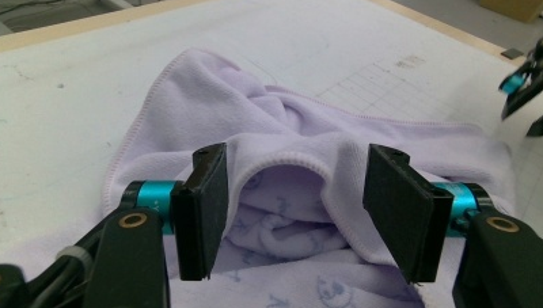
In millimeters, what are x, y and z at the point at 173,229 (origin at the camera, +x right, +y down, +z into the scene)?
(-26, 20, 78)

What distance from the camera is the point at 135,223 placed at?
67mm

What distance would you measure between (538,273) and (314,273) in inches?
5.64

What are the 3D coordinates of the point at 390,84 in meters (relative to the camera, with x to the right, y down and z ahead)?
(0.147, -0.086, 0.365)

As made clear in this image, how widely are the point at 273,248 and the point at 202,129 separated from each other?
95 mm

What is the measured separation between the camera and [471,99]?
36.4cm

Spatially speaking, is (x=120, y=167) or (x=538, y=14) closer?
(x=120, y=167)

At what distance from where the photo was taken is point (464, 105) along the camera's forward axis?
354 mm

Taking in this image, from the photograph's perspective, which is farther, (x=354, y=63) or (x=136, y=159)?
(x=354, y=63)

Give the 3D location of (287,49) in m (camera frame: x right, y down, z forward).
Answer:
(0.021, -0.140, 0.394)

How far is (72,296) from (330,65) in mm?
367

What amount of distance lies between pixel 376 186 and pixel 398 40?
43.8 centimetres

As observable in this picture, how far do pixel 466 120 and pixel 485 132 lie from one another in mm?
23

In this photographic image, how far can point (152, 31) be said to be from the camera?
0.383 metres

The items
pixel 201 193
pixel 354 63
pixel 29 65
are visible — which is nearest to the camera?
pixel 201 193

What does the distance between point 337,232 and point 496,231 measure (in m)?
0.137

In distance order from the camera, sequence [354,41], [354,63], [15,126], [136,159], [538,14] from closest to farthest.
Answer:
[136,159] < [15,126] < [354,63] < [354,41] < [538,14]

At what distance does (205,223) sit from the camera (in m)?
0.076

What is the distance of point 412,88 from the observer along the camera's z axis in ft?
1.196

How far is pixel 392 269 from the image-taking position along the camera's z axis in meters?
0.186

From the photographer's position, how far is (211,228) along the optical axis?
0.264ft

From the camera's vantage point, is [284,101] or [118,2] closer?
[284,101]

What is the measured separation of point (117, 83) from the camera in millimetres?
302
